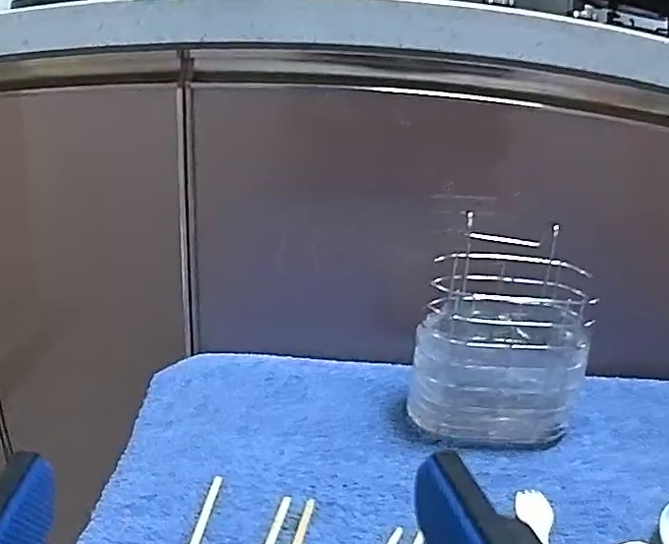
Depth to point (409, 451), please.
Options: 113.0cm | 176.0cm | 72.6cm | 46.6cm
46.6cm
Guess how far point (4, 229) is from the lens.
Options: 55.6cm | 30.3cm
55.6cm
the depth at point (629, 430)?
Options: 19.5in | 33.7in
19.5in
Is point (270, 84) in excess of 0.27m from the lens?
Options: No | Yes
Yes
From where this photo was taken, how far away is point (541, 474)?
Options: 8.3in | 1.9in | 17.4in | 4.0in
17.4in
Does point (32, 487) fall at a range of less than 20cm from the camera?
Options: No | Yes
Yes
